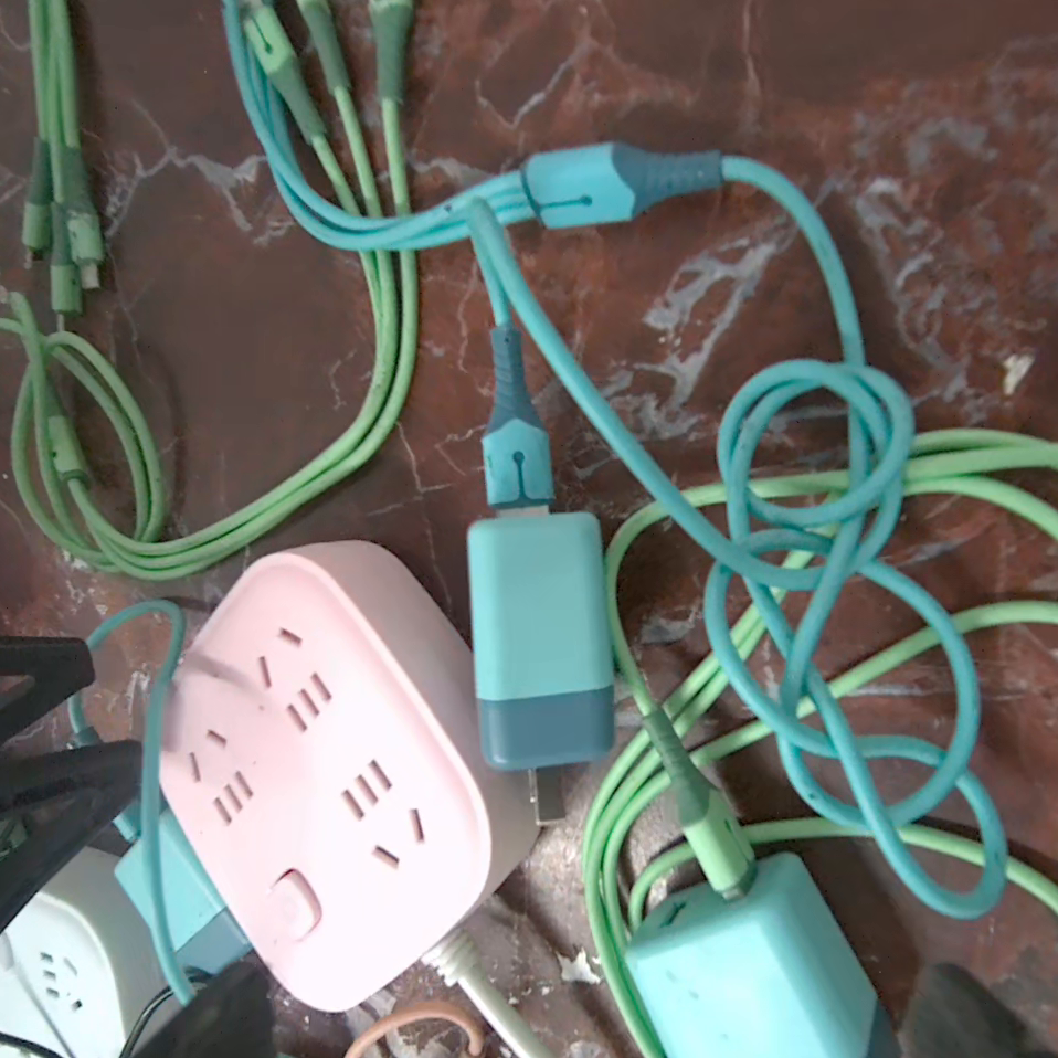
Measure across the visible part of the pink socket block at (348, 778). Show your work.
Actual size: about 9.6 cm
Edges: (228, 595), (449, 931)
Size in pixels = sqrt((449 - 228)^2 + (931 - 595)^2) = 402 px
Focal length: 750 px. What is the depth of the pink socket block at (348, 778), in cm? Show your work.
Depth = focal length * actual size / size in pixels = 750 * 9.6 / 402 = 17.9 cm
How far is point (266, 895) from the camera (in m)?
0.201
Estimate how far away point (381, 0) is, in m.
0.176
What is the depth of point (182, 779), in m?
0.212
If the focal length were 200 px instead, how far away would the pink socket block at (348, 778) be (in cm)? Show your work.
Depth = focal length * actual size / size in pixels = 200 * 9.6 / 402 = 4.8 cm
